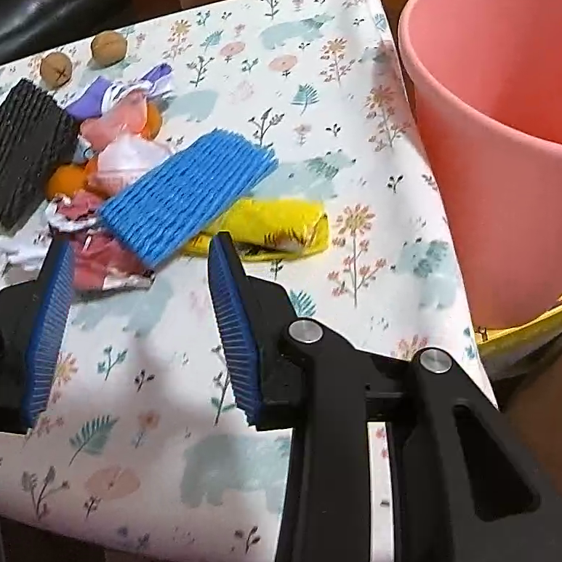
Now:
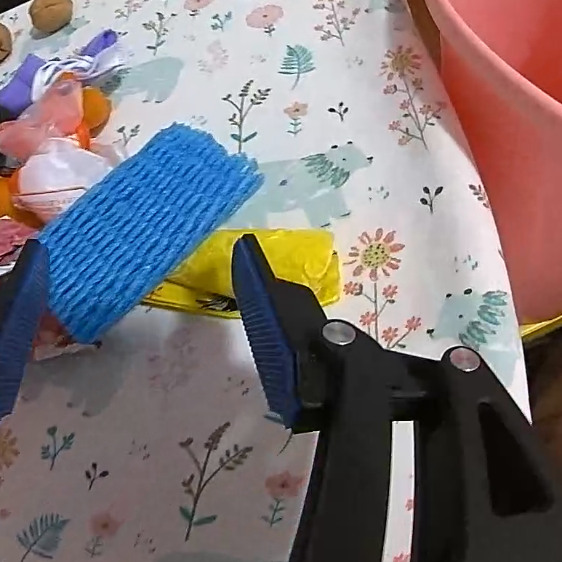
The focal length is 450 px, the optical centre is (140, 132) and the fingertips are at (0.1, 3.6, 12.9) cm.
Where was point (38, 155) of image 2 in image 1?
[114, 145]
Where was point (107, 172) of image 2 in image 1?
[163, 160]
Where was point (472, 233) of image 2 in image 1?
[423, 203]
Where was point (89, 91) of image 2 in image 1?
[150, 106]
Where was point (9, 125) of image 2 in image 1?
[91, 122]
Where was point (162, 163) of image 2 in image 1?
[205, 155]
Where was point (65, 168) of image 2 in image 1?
[134, 154]
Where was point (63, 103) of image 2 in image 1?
[133, 111]
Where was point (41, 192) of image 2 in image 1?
[114, 170]
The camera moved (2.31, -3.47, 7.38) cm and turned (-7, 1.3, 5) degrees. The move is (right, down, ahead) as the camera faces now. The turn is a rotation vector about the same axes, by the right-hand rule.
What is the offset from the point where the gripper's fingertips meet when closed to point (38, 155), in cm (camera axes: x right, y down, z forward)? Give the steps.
In image 1: (114, 145)
Lens distortion: small
Corrected for the turn = (114, 145) rotated by (7, -1.3, -5) degrees = (102, 93)
Disparity in x = 102 - 38 = 64 px
Pixels from centre = 102 - 140 = -38 px
Depth = (focal length * move right - pixels from centre * move ahead) / disparity = (450 * 2.31 - (-38) * 7.38) / 64 = (1039.5 - (-280.44)) / 64 = 1319.94 / 64 = 20.6 cm
Right of the camera = (x - centre x) * depth / focal length = (38 - 140) * 20.6 / 450 = -4.7 cm
Down from the camera = (y - centre y) * depth / focal length = (155 - 132) * 20.6 / 450 = 1.1 cm
Offset = (right, down, depth) - fingertips = (-4.7, 1.1, 20.6) - (0.1, 3.6, 12.9) = (-4.8, -2.5, 7.7) cm
Is that point where the fingertips would close? no
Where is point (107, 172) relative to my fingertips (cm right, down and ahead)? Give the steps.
In image 1: (163, 160)
Lens distortion: small
Corrected for the turn = (163, 160) rotated by (7, -1.3, -5) degrees = (153, 103)
Disparity in y = 103 - 172 = -69 px
Pixels from centre = 103 - 132 = -29 px
Depth = (focal length * move down - pixels from centre * move ahead) / disparity = (450 * (-3.47) - (-29) * 7.38) / (-69) = (-1561.5 - (-214.02)) / (-69) = -1347.48 / (-69) = 19.5 cm
Right of the camera = (x - centre x) * depth / focal length = (107 - 140) * 19.5 / 450 = -1.4 cm
Down from the camera = (y - centre y) * depth / focal length = (172 - 132) * 19.5 / 450 = 1.7 cm
Offset = (right, down, depth) - fingertips = (-1.4, 1.7, 19.5) - (0.1, 3.6, 12.9) = (-1.5, -1.9, 6.6) cm
Is that point where the fingertips would close? no
